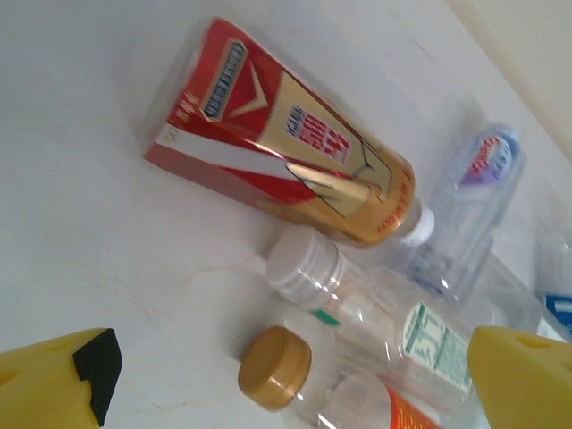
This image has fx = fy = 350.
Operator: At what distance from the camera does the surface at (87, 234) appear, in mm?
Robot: 167 mm
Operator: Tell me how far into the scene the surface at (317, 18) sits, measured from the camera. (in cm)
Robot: 25.3 cm
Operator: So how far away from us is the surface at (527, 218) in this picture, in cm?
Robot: 39.5 cm
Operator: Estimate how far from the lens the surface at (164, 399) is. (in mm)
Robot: 180 mm
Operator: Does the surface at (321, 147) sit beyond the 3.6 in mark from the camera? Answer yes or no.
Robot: yes
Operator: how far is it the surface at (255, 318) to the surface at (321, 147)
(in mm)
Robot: 110 mm
